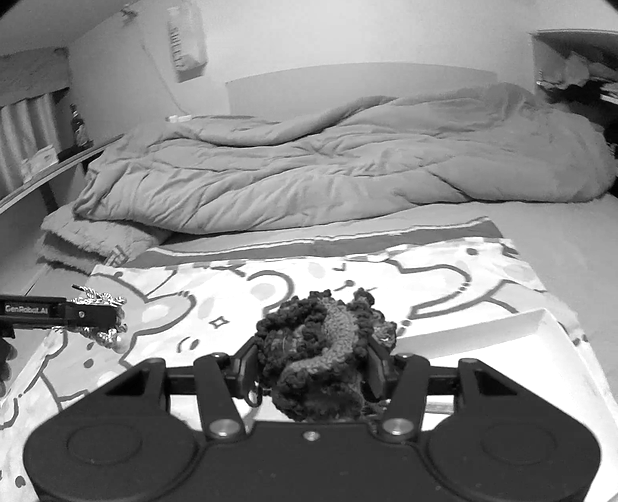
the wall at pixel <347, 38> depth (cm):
96.1
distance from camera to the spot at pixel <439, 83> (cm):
101.1
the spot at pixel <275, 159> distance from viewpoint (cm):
86.9
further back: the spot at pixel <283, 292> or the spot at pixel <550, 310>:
spot at pixel <283, 292>
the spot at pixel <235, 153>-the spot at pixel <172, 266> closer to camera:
spot at pixel <172, 266>
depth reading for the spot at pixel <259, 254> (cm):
62.2
